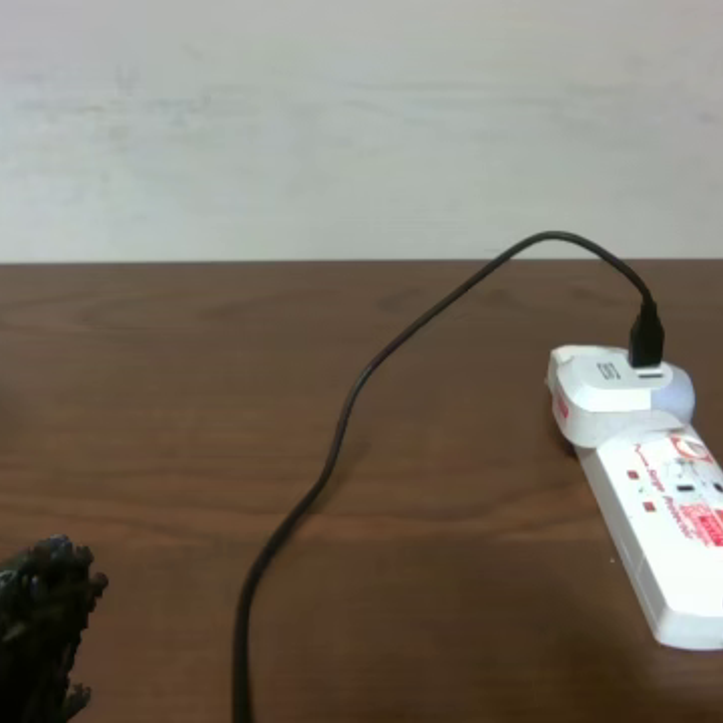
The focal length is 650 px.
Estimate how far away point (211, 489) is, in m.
0.35
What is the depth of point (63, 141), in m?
0.55
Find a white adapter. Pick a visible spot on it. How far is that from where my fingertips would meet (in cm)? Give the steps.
Where the fingertips would meet: at (396, 597), depth ≈ 9.5 cm
White adapter: at (673, 509), depth ≈ 30.3 cm
Forward = object depth − fingertip depth = 30.3 − 9.5 = 20.8 cm
Right of the fingertips ≈ 12.9 cm
Down from the fingertips ≈ 3.6 cm
Total distance = √(forward² + right² + down²) = √(20.8² + 12.9² + 3.6²) = 24.7 cm
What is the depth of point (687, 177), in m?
0.58
